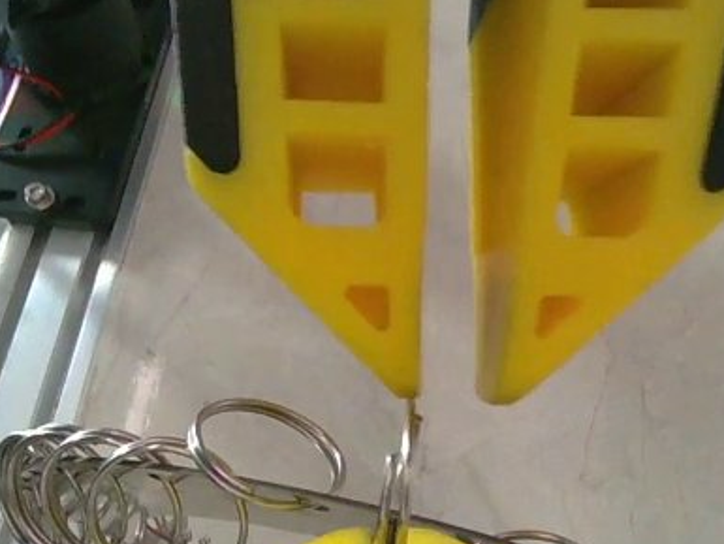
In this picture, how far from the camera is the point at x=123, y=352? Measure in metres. 0.335 meters.
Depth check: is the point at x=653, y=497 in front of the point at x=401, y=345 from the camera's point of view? No.
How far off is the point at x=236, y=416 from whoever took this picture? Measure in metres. 0.320 meters.
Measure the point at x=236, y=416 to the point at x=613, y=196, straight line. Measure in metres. 0.258 meters.
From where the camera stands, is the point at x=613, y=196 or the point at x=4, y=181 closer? The point at x=613, y=196.
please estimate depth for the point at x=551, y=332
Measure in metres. 0.087 meters.
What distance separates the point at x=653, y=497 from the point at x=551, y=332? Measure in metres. 0.255 meters.
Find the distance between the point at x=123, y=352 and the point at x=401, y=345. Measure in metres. 0.274 meters.
